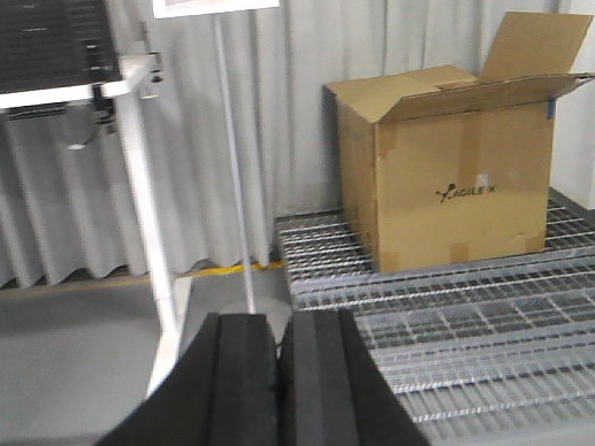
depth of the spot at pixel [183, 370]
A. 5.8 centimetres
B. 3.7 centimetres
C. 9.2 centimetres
C. 9.2 centimetres
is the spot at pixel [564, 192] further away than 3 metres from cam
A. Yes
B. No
B. No
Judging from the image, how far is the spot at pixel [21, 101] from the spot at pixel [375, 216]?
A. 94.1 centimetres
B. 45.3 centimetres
A. 94.1 centimetres
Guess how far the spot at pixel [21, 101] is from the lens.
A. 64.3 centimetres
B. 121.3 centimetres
B. 121.3 centimetres
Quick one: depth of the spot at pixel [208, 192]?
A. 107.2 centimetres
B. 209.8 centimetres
B. 209.8 centimetres
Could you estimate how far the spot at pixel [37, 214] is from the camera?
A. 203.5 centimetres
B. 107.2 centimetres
A. 203.5 centimetres
